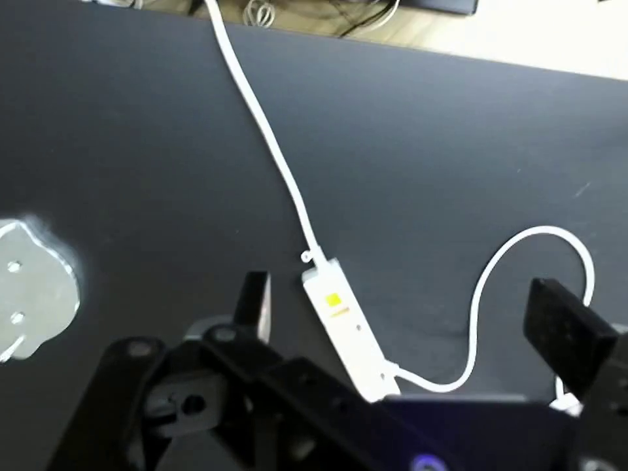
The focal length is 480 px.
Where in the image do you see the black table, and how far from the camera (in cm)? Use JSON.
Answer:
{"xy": [118, 144], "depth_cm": 56.6}

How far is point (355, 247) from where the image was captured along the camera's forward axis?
62.9 centimetres

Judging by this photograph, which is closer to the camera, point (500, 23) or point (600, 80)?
point (600, 80)

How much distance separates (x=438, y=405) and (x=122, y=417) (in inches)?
2.38

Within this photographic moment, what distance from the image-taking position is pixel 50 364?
2.113 ft

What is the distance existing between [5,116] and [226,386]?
57.4 cm

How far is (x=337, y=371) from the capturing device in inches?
26.90

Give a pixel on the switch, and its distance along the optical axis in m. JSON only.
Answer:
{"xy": [333, 299], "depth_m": 0.616}

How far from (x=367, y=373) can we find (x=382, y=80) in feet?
1.243

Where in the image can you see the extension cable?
[350, 330]

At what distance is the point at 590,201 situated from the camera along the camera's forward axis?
636 mm

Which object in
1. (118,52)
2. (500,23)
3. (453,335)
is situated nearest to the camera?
(118,52)

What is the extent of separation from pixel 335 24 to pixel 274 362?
1.370 metres

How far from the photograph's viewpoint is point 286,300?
0.643 meters

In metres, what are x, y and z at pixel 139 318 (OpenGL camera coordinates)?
(-0.232, -0.110, -0.634)

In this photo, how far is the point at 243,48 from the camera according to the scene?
547 millimetres

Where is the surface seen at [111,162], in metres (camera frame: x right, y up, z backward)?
(-0.242, 0.087, -0.571)

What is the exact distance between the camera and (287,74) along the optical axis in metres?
0.559

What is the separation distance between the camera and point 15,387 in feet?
2.132

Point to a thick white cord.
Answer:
[266,128]

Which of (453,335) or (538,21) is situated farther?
(538,21)
